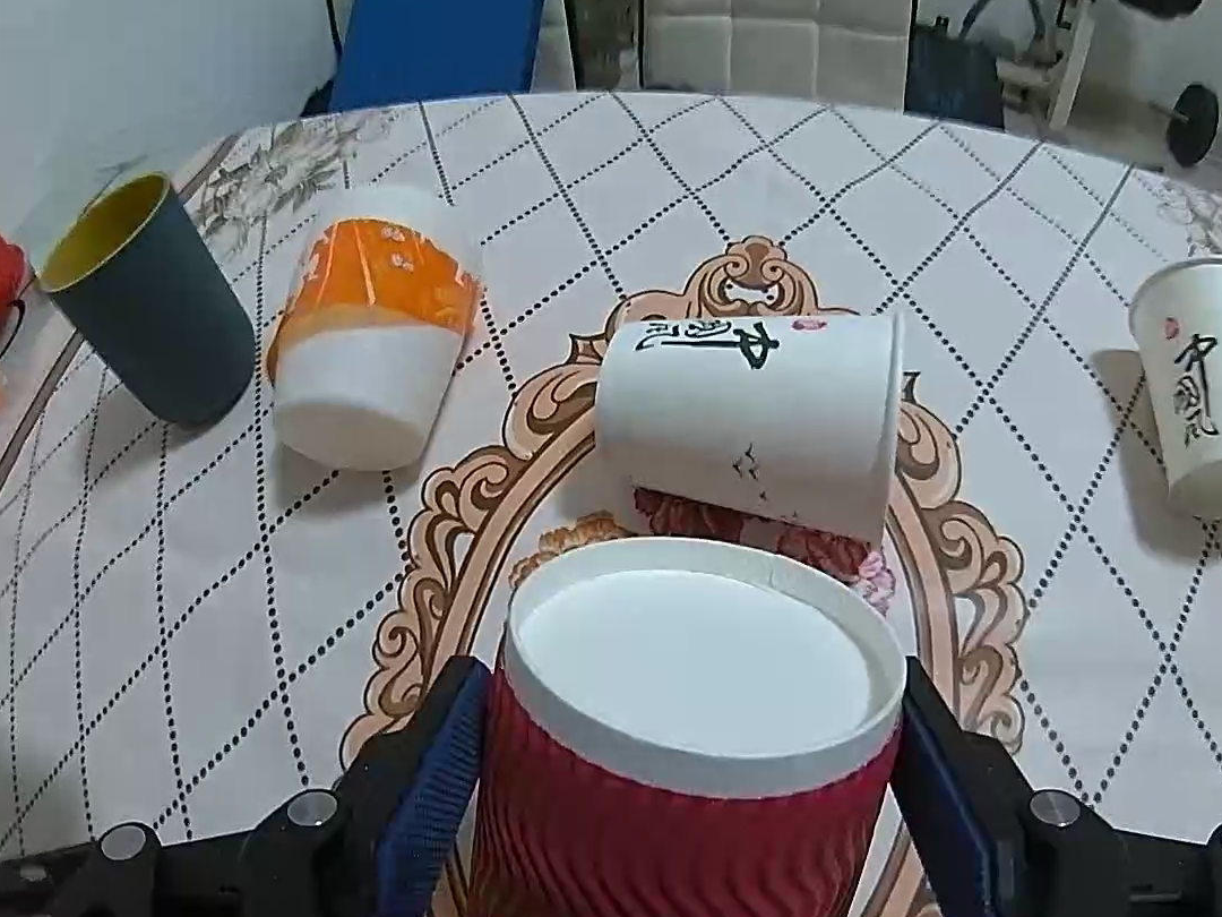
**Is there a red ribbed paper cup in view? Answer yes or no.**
Yes

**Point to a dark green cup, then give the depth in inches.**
(143, 307), 8.3 inches

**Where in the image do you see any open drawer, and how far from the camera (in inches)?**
I don't see the open drawer anywhere in the frame.

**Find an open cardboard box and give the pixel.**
I don't see the open cardboard box anywhere in the frame.

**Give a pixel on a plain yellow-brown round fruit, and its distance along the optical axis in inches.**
I can't tell, because I don't see any plain yellow-brown round fruit.

